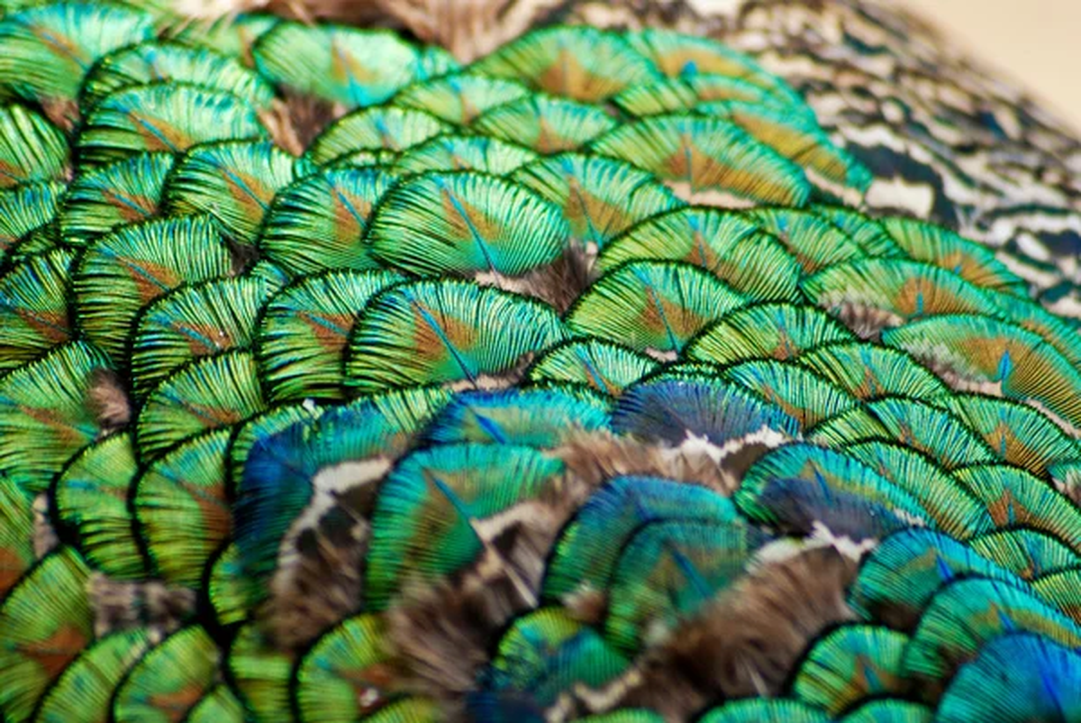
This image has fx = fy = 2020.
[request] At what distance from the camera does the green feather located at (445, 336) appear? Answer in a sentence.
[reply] I'd say 7.5 inches.
